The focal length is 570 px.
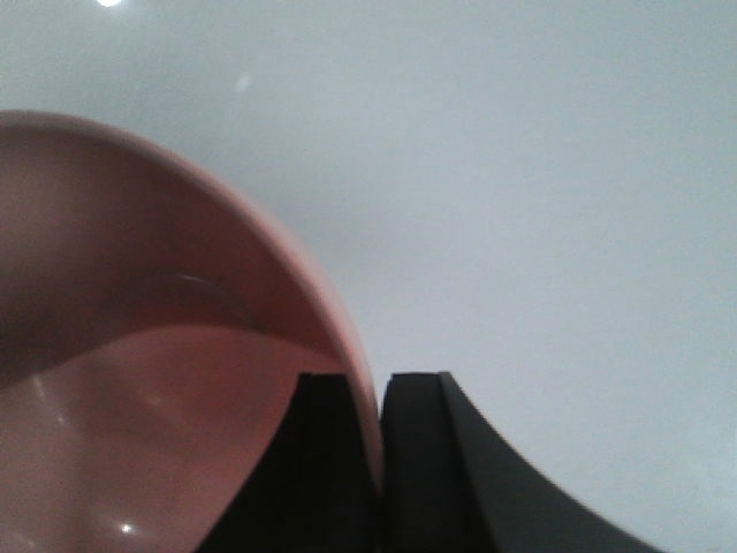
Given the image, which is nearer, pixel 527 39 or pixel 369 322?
pixel 369 322

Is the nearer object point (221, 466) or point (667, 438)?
point (221, 466)

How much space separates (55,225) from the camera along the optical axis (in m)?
0.148

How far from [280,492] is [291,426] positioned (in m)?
0.017

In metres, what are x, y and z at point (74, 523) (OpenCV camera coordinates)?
(-0.082, 0.073, 0.161)

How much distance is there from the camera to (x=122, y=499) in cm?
16.6

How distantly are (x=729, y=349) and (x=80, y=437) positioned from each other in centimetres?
32.6

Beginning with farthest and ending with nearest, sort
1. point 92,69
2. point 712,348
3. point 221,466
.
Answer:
point 712,348 → point 92,69 → point 221,466

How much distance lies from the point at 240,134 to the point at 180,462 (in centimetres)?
18.1

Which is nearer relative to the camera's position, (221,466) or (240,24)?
(221,466)

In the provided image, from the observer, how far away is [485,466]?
8.1 cm

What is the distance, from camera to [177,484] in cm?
16.8

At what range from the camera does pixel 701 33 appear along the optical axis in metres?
0.340

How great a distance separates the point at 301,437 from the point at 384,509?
19 millimetres

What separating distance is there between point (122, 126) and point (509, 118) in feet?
0.677

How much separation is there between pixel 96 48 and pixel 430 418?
28.2 cm

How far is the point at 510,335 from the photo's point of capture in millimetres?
307

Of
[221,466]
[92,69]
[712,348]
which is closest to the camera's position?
[221,466]

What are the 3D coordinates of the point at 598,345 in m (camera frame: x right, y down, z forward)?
(0.127, 0.045, 0.312)

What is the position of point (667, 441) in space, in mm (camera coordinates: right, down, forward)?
(164, 97, 311)

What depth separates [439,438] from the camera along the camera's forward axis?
3.67 inches

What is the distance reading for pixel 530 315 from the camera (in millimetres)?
309

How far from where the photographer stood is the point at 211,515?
16.4 cm
